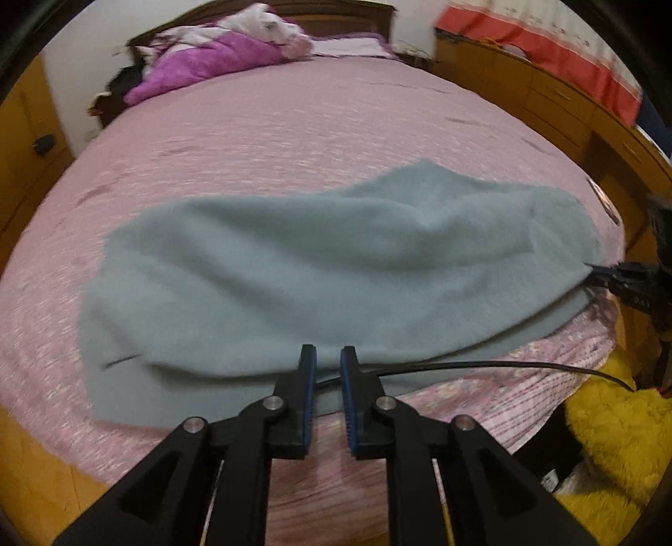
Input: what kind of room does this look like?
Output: it looks like a bedroom with wooden furniture.
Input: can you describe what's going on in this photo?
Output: a black two-fingered gripper is pointing at a grey-blue piece of fabric laid across the end of a bed. another black gripper seems to be holding the fabric at the right side. there's a purple and white bundle of bedding by the headboard, wooden furniture around the room and something fuzzy and yellow at the lower right.
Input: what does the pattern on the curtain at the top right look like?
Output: it has a broad red band next to a pale, patterned section.
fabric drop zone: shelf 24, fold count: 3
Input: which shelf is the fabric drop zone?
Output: shelf 24
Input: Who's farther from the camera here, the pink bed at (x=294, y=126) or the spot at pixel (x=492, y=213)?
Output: the pink bed at (x=294, y=126)
